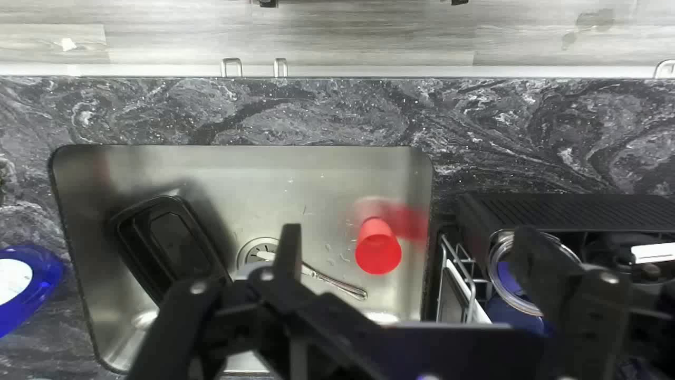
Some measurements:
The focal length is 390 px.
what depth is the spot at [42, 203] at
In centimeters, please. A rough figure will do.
Approximately 55 centimeters.
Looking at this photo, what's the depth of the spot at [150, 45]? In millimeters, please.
Approximately 567 millimeters.
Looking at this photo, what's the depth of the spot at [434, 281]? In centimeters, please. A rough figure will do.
Approximately 56 centimeters.
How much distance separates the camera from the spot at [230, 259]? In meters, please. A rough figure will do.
Approximately 0.75 meters.
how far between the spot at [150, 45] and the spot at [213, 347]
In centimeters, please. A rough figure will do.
Approximately 58 centimeters.
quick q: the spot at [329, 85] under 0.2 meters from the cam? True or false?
False.
